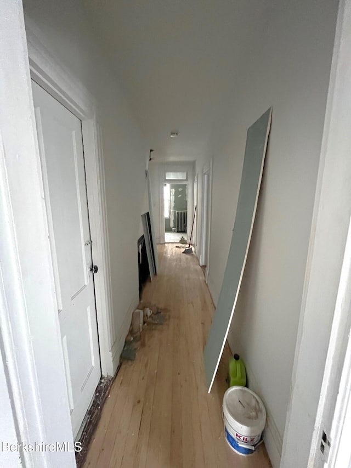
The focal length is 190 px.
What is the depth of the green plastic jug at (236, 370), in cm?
154.4
